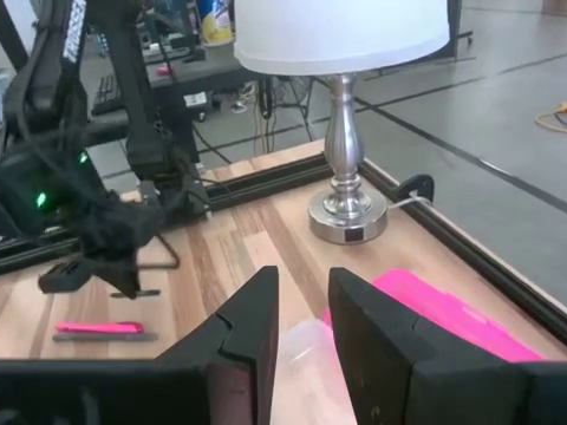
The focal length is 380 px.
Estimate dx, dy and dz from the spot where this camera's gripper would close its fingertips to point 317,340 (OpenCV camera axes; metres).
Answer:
(0.032, 0.127, 0.328)

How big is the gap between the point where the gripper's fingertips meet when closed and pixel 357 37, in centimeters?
34.5

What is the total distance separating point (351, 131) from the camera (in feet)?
1.81

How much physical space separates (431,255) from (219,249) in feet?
1.07

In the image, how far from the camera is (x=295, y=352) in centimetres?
43.2

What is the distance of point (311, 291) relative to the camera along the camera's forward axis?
52.9 centimetres

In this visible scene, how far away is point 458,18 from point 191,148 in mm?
4237

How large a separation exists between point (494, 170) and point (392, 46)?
7.652ft

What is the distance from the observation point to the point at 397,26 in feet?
1.27

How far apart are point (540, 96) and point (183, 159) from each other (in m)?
3.55

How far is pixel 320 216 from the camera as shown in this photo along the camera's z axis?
2.037 feet

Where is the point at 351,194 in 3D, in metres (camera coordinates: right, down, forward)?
(0.105, -0.028, 0.606)

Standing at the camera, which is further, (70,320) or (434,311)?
(70,320)

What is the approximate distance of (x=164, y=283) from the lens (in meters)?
0.58

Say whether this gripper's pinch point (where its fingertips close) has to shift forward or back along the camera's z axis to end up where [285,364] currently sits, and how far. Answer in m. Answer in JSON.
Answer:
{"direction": "forward", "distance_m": 0.321}

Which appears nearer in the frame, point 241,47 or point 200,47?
point 241,47

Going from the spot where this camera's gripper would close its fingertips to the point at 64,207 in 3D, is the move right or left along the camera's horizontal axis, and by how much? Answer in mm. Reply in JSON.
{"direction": "left", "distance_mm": 237}

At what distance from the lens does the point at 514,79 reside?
361.4 cm

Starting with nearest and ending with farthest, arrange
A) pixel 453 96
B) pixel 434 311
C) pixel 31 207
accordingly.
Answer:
1. pixel 31 207
2. pixel 434 311
3. pixel 453 96

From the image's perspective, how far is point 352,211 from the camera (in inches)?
23.84

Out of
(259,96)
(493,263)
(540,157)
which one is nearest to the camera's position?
(493,263)

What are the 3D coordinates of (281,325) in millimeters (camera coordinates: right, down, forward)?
(-3, 143, 486)

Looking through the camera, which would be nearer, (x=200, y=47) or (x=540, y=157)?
(x=200, y=47)

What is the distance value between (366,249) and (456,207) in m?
1.76

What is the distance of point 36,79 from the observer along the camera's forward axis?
1.263 ft

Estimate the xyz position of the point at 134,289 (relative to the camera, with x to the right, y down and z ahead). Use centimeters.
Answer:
(-19.7, 10.2, 49.7)

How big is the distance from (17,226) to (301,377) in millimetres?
326
